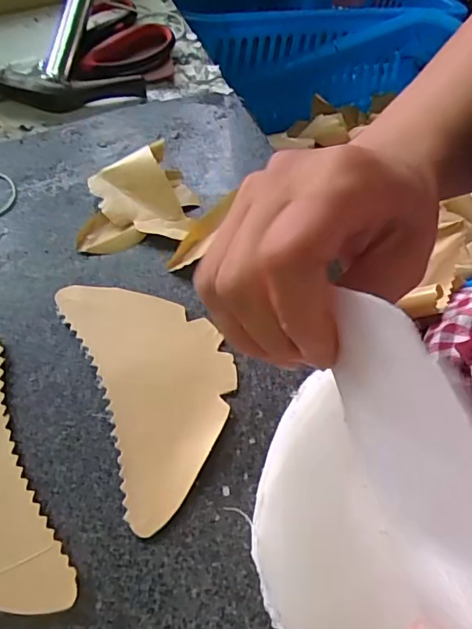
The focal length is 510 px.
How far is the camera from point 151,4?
53.7cm

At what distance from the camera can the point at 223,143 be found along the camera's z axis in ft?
1.283

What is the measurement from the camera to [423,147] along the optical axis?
226mm

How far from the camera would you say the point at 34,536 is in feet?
0.768

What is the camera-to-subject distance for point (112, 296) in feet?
1.019

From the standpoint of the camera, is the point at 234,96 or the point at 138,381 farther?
the point at 234,96

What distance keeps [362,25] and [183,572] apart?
2.335ft

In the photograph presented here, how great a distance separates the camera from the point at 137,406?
0.271 metres

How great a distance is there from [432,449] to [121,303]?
21.2cm

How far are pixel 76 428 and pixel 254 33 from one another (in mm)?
571

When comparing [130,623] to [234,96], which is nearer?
[130,623]

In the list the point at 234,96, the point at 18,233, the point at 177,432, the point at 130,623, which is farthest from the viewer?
the point at 234,96

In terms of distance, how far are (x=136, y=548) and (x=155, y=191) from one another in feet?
0.735

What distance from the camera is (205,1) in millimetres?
1003

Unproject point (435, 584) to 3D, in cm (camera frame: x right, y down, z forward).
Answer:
(5.7, 7.8, 14.5)

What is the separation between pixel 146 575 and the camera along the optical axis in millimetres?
232

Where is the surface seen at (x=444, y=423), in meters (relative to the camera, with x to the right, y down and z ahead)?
(0.057, 0.030, 0.137)

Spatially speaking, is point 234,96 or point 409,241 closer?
point 409,241

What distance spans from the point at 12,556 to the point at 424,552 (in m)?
0.181

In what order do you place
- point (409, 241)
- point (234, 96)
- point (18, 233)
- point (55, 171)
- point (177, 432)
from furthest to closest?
point (234, 96)
point (55, 171)
point (18, 233)
point (177, 432)
point (409, 241)

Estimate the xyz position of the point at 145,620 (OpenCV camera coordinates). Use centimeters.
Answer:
(-4.0, 13.5, 22.2)

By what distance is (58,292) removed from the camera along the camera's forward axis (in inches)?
12.29
